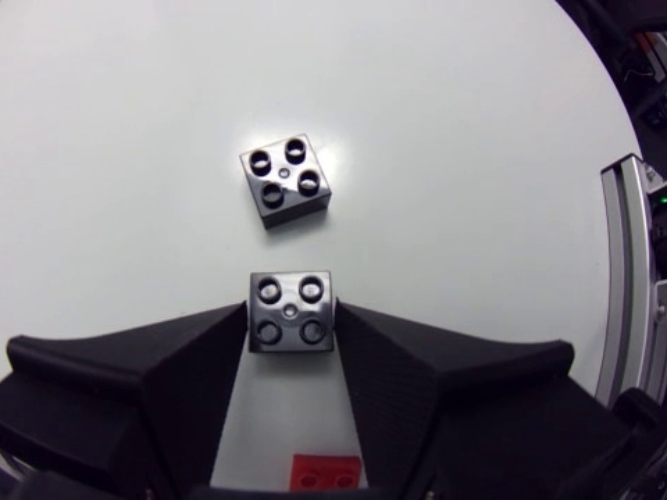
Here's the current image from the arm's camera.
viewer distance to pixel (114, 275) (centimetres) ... 13
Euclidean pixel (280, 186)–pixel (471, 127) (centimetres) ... 12
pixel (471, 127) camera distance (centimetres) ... 17
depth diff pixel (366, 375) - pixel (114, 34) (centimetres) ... -8
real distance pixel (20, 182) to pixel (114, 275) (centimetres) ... 11
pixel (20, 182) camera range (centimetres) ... 13
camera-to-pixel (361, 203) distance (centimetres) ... 15
